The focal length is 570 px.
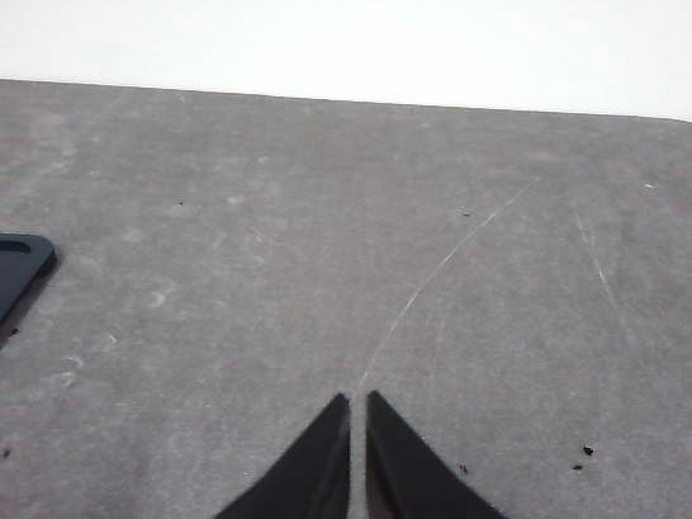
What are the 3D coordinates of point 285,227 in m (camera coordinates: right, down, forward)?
(-0.045, -0.024, 0.431)

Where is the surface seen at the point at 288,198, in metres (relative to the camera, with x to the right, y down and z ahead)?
(-0.048, -0.050, 0.473)

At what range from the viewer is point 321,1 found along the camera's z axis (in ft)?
2.144

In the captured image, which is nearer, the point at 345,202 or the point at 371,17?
the point at 345,202

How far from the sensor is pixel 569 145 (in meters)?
0.643

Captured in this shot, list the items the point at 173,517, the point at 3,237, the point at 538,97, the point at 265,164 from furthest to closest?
the point at 538,97 > the point at 265,164 > the point at 3,237 > the point at 173,517

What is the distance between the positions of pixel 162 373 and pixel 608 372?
0.244 meters

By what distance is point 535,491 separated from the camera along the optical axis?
250mm

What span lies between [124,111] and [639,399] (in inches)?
21.70

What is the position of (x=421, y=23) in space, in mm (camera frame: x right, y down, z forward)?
(87, -273, 670)

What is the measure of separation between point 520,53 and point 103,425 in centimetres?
62.6

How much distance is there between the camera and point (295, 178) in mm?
508

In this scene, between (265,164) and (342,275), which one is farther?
(265,164)

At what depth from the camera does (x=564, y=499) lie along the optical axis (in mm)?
247

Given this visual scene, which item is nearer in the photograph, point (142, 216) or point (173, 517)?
point (173, 517)

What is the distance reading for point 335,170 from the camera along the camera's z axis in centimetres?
52.9

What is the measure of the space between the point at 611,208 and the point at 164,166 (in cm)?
39.5

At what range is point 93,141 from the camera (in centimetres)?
53.7

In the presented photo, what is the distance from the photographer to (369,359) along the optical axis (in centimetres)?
31.4

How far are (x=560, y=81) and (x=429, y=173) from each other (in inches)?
11.40

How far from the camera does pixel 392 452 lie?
0.093 m

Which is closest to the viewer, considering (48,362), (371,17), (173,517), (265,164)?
(173,517)

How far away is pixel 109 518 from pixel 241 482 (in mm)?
52
